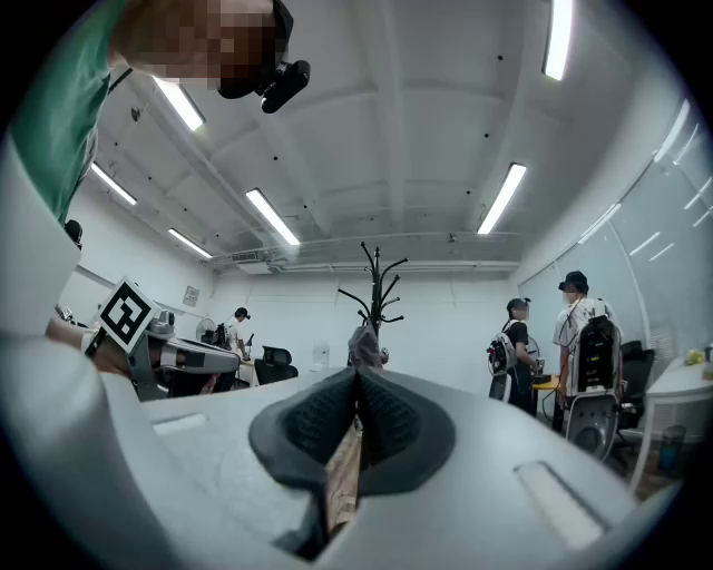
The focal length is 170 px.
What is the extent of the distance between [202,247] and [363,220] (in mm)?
4506

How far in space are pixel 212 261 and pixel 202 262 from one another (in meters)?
0.454

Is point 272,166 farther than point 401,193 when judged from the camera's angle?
No

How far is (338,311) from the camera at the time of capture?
3.688m

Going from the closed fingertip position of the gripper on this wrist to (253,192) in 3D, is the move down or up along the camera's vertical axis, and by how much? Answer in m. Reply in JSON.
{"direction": "up", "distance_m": 1.253}

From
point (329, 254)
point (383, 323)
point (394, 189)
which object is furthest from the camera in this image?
point (329, 254)

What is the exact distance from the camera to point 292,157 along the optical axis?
2263 mm

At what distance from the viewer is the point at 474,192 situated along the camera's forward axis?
2610 millimetres

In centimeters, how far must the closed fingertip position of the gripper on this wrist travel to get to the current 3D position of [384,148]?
299.5

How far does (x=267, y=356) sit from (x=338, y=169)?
9.650 ft

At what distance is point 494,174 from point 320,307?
173.21 inches

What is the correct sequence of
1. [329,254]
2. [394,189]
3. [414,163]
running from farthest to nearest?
[329,254] → [394,189] → [414,163]

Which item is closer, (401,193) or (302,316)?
(401,193)

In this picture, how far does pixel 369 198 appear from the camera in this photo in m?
3.128

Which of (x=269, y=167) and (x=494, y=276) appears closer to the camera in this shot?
(x=269, y=167)

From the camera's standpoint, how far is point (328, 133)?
1.961m

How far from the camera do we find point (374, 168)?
99.49 inches

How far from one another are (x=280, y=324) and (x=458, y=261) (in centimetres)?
424.3

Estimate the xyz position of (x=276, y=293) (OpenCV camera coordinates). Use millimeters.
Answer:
(-2151, 285, 4197)

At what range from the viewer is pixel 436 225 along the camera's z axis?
11.927ft

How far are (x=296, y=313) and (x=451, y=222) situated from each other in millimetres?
4209

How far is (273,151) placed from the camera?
2135 mm

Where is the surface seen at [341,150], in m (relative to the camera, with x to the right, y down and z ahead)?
(-0.260, -2.071, 2.238)

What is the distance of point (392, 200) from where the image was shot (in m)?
3.120

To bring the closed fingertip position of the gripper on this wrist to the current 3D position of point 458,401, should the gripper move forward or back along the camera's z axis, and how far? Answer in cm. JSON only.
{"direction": "back", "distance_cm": 4.5}

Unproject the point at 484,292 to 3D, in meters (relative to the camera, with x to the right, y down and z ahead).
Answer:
(2.727, 0.209, 3.146)

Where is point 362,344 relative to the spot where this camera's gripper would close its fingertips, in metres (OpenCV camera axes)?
(0.026, 0.207, 0.573)
